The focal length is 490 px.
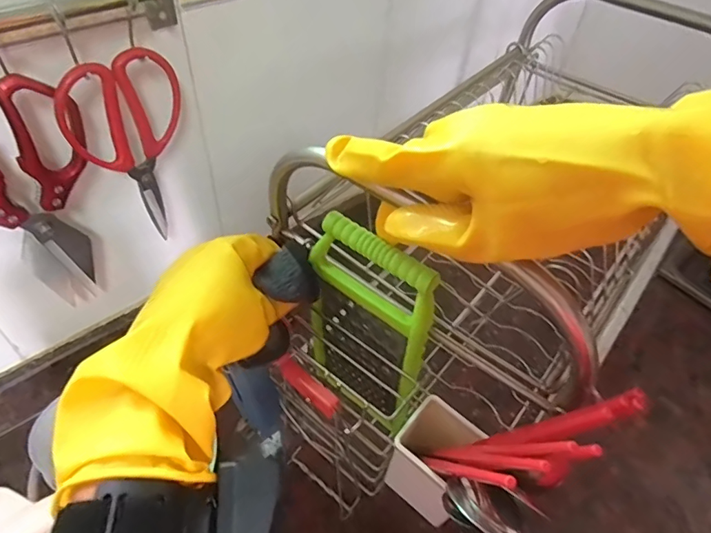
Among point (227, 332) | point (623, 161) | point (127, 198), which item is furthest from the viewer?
point (127, 198)

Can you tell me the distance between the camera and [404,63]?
27.33 inches

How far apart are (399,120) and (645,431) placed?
531 millimetres

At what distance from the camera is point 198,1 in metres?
0.43

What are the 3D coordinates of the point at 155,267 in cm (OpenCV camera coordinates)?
(-23.3, 0.1, 57.1)

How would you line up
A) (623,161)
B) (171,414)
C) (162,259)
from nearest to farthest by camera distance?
(623,161), (171,414), (162,259)

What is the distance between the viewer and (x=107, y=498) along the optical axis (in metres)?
0.21

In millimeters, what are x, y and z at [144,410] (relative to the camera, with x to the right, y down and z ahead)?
(-98, 67, 228)

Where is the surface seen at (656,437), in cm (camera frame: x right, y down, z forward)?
(36.8, 20.9, 59.9)

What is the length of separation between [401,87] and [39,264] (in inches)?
20.04

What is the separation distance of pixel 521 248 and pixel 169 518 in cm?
19.8

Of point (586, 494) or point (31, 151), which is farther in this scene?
point (586, 494)

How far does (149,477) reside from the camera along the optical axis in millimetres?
216

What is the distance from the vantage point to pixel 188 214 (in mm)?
566

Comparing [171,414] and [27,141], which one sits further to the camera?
[27,141]

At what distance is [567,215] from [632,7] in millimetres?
433

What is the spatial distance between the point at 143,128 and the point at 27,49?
0.314 feet

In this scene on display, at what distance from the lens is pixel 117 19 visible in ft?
1.26

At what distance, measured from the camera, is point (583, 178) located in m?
0.20

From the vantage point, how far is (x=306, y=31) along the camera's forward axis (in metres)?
0.58

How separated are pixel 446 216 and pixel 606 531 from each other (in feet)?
1.54

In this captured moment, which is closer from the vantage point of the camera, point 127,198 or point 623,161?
point 623,161

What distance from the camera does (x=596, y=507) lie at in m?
0.54
